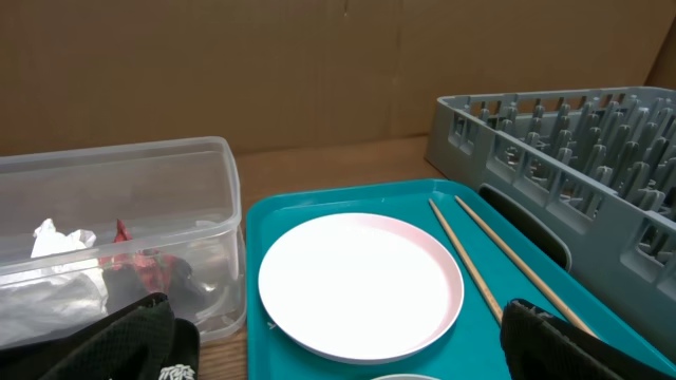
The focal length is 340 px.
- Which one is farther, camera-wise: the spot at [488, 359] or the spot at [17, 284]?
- The spot at [488, 359] is further away.
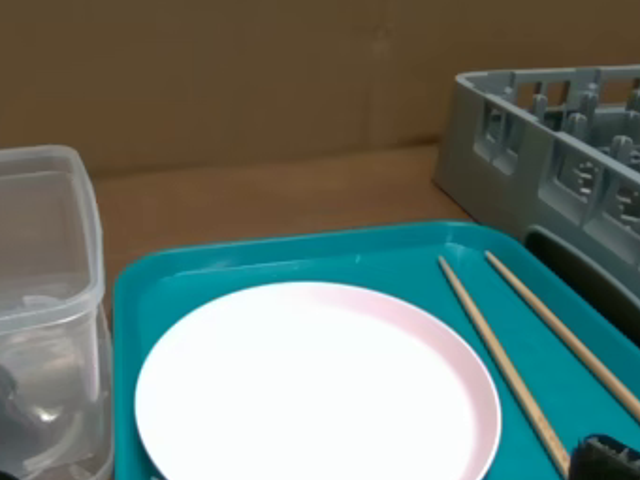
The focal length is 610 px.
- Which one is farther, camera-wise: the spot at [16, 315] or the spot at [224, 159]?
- The spot at [224, 159] is further away.
